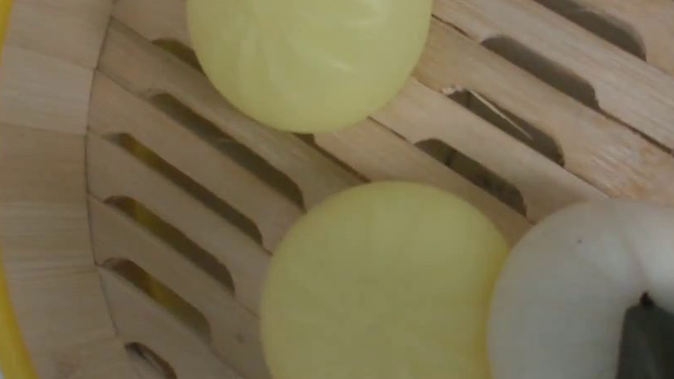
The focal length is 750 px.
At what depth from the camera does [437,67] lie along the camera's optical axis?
6.81 inches

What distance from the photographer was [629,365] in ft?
0.328

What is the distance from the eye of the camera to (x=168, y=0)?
198mm

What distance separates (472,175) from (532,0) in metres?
0.041

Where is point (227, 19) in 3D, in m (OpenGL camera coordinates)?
(-0.023, 0.035, -0.158)

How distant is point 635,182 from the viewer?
15.9 cm

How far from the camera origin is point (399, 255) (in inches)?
5.88

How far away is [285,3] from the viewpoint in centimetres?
15.3

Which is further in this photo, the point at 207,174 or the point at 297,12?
the point at 207,174

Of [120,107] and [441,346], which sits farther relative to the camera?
[120,107]

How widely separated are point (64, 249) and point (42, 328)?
0.073 ft

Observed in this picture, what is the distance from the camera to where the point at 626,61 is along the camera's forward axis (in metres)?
0.159

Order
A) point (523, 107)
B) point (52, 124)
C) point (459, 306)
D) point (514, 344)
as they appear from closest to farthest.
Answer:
point (514, 344), point (459, 306), point (523, 107), point (52, 124)

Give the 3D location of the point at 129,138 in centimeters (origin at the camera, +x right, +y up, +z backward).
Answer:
(-5.5, 1.4, -20.4)

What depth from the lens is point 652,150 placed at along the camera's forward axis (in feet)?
0.518

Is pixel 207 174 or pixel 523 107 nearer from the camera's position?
pixel 523 107

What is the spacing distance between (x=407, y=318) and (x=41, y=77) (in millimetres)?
107

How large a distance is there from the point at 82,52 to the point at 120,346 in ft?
0.248

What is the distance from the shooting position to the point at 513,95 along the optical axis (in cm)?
16.8

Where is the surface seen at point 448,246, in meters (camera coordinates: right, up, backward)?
(0.022, -0.011, -0.149)

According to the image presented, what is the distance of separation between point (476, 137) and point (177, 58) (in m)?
0.081

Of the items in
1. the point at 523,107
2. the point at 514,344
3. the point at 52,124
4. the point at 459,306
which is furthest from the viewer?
the point at 52,124

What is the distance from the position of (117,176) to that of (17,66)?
0.038 meters
